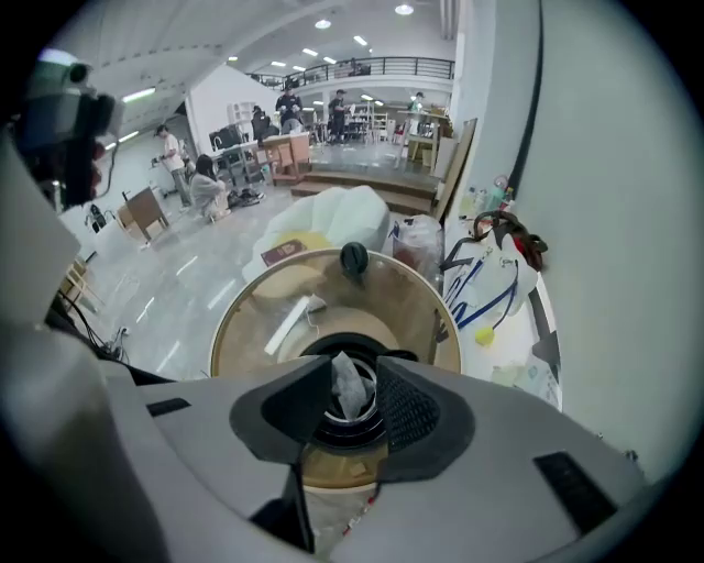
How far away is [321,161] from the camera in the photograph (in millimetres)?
2401

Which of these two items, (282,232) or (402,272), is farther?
(282,232)

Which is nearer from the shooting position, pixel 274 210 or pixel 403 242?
pixel 403 242

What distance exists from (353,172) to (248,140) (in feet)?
9.153

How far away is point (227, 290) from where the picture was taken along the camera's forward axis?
3.490 feet

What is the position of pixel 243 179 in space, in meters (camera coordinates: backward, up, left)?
(-2.762, 1.993, 2.257)

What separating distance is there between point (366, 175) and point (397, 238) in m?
1.429

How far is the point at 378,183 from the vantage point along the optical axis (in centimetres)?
178.7

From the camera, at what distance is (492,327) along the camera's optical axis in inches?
14.42

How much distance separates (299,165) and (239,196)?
98.1cm

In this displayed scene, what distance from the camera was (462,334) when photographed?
419 mm

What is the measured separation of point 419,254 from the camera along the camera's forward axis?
93.7 cm

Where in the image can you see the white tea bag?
[347, 384]

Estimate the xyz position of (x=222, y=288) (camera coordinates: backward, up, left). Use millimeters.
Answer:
(-1075, -89, 997)

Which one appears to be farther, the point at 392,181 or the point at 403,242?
the point at 392,181

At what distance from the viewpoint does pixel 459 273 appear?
0.609 meters

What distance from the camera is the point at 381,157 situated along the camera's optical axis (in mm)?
2482

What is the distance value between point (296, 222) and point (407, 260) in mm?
776
